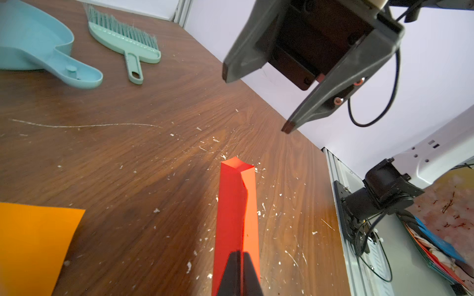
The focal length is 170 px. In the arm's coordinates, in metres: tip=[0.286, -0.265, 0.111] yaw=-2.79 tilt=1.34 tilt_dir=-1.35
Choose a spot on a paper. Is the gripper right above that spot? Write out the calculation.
Paper: at (50, 224)
Where the gripper would land: (237, 255)
Error right in the picture ≈ -0.117 m
Error up in the picture ≈ 0.028 m
Picture right, in the arm's axes = (cos(yaw), sin(yaw)) = (cos(-2.79), sin(-2.79)) = (-0.939, -0.344)
Picture up, in the arm's axes = (-sin(yaw), cos(yaw)) = (0.344, -0.939)
Move = error right × picture right + error up × picture up = -0.117 × (-0.939, -0.344) + 0.028 × (0.344, -0.939) = (0.119, 0.014) m
Target = tip + move = (0.286, -0.265) + (0.119, 0.014) = (0.405, -0.251) m
Distance to move = √(0.119² + 0.014²) = 0.120 m
Lined up (within 0.02 m)? 0.120 ≥ 0.02, so no
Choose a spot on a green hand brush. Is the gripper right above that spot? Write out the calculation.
Green hand brush: at (127, 40)
Where the gripper would land: (237, 255)
Error right in the picture ≈ -0.210 m
Error up in the picture ≈ 0.352 m
Picture right, in the arm's axes = (cos(yaw), sin(yaw)) = (cos(-2.79), sin(-2.79)) = (-0.939, -0.344)
Picture up, in the arm's axes = (-sin(yaw), cos(yaw)) = (0.344, -0.939)
Move = error right × picture right + error up × picture up = -0.210 × (-0.939, -0.344) + 0.352 × (0.344, -0.939) = (0.318, -0.258) m
Target = tip + move = (0.286, -0.265) + (0.318, -0.258) = (0.604, -0.523) m
Distance to move = √(0.318² + (-0.258)²) = 0.409 m
Lined up (within 0.02 m)? 0.409 ≥ 0.02, so no
